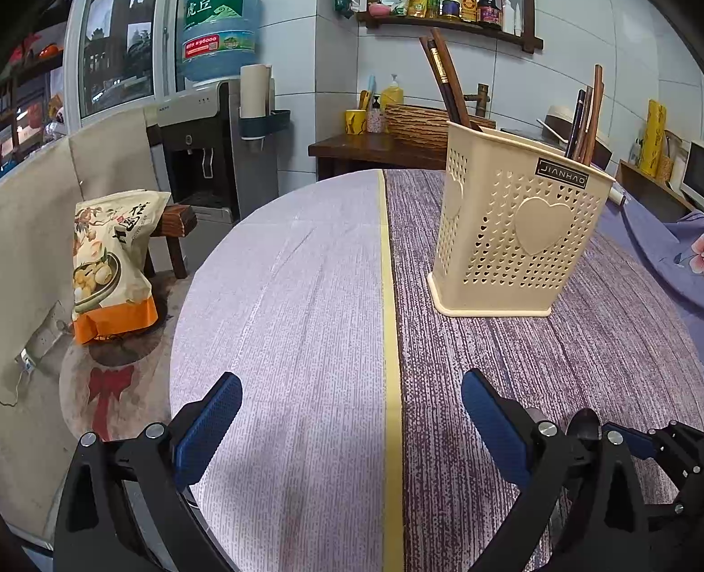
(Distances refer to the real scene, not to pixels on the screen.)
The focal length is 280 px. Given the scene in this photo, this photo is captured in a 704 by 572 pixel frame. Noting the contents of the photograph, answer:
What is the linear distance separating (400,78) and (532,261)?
1145 millimetres

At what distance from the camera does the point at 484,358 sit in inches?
7.76

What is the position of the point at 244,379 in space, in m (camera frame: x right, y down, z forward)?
(-0.077, 0.067, 0.179)

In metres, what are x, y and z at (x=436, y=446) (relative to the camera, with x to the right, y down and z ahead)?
(0.052, 0.099, 0.145)

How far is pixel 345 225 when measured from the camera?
1.168 ft

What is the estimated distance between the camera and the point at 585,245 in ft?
0.580

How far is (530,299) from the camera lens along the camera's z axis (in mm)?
222

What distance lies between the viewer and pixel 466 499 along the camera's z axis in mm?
115

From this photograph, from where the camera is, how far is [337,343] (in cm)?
20.9

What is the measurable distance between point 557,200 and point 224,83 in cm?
81.2

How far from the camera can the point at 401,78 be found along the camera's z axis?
0.932 meters

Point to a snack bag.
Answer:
(111,256)

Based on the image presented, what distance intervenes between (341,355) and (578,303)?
0.282 metres

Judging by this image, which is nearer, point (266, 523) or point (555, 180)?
point (266, 523)

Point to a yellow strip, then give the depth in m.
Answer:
[389,306], 0.242 m

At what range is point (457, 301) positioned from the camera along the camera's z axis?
0.226m

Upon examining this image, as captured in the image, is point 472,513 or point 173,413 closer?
point 472,513

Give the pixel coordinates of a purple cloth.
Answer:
(669,252)

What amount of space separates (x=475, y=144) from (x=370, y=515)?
224 mm

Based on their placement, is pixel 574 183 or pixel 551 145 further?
pixel 551 145
